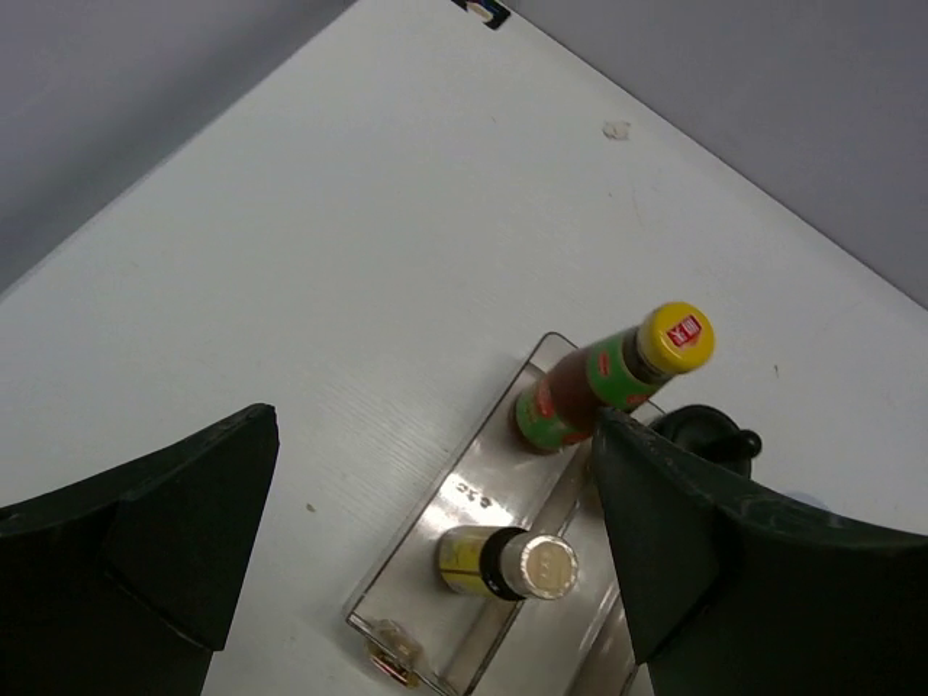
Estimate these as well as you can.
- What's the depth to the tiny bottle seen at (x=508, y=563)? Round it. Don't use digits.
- twenty-six centimetres
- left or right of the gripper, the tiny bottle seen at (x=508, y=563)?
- right
